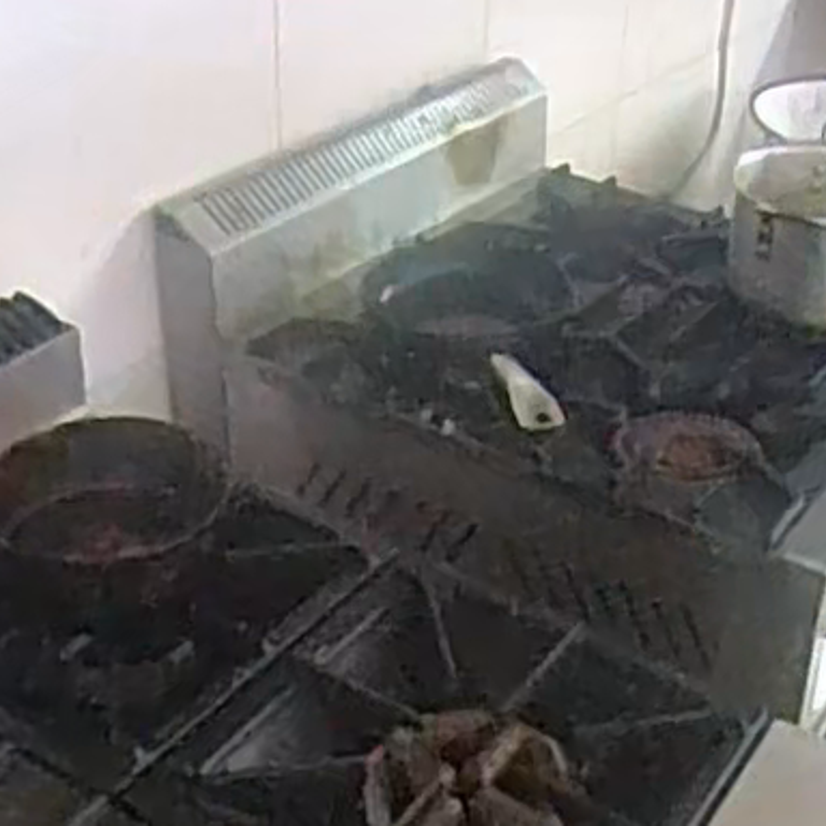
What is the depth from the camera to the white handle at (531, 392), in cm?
120.2
